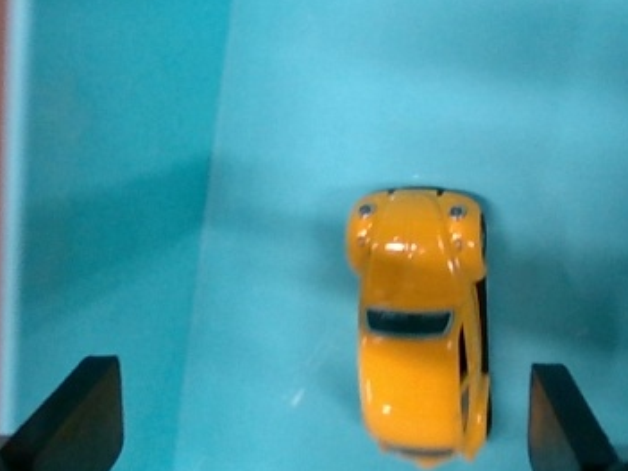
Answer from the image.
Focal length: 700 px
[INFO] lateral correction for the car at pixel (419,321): right
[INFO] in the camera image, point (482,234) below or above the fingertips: above
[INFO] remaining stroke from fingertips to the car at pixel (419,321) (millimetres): 63
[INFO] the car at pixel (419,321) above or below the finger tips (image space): above
